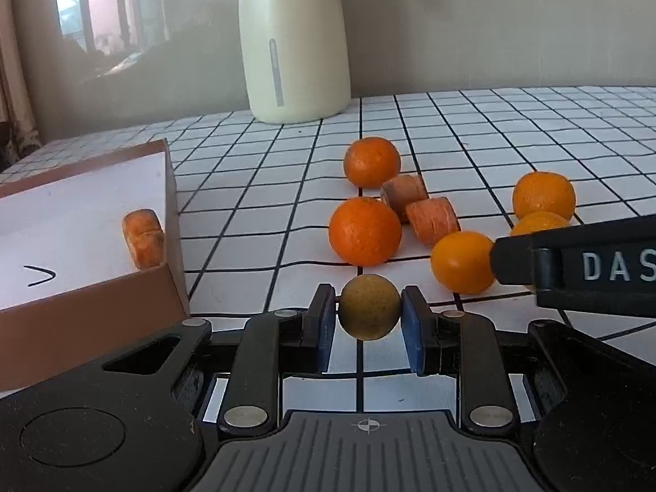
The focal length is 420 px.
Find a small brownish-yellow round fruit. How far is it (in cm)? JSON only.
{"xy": [370, 299], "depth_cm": 13.9}
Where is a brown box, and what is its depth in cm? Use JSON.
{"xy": [31, 282], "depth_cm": 21.8}
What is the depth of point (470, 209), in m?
0.276
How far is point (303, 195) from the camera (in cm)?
31.6
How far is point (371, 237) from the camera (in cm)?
21.5
